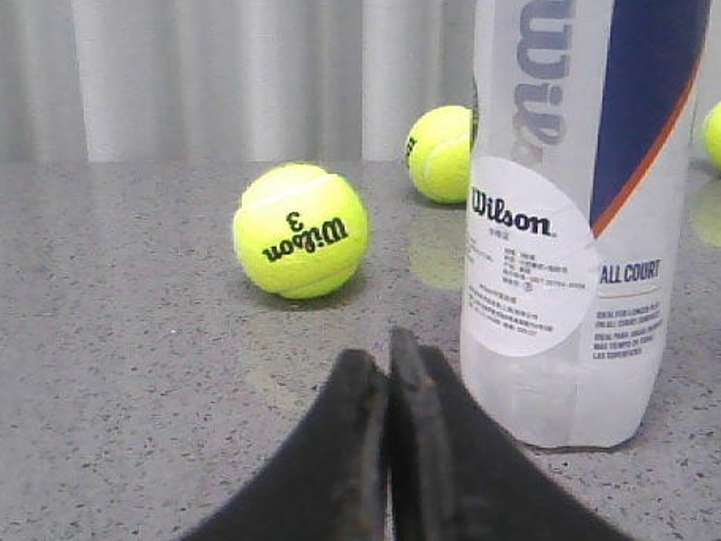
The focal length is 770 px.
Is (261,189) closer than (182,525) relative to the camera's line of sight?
No

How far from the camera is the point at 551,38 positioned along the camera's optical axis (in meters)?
0.223

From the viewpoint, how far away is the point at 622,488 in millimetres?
261

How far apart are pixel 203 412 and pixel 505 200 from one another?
0.468 ft

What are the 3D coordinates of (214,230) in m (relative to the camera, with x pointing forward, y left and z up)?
(0.498, 0.093, 0.026)

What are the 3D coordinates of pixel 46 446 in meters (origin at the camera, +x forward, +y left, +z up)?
(0.287, 0.112, -0.062)

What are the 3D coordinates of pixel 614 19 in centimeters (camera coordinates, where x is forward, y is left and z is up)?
(21.6, -7.2, 7.1)

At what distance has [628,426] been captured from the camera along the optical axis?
275mm

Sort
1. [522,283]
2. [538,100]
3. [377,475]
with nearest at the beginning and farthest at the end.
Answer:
[377,475], [538,100], [522,283]

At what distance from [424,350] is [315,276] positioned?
0.256 m

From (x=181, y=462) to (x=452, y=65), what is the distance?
1.591 ft

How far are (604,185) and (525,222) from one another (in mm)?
27

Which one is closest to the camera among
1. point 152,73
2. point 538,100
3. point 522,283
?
point 538,100

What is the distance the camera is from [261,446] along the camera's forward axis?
284 mm

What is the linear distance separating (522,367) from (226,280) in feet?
0.666

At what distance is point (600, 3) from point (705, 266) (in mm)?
265

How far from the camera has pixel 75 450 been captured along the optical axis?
0.284 metres

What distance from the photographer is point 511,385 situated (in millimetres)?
272

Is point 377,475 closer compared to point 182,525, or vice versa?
point 377,475

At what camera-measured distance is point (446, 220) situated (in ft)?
1.696

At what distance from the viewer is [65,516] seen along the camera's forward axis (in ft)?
0.827

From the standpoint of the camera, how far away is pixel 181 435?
0.953 feet

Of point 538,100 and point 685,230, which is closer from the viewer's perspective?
point 538,100
